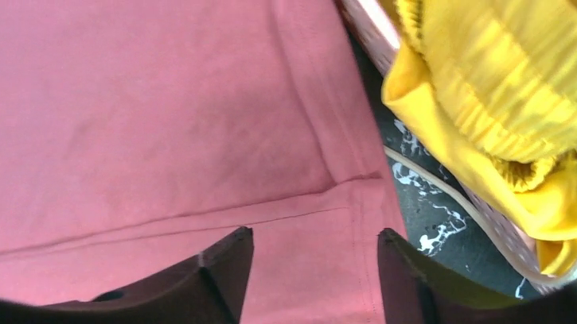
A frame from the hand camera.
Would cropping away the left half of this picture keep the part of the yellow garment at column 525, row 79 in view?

Yes

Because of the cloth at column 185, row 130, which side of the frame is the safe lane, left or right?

Right

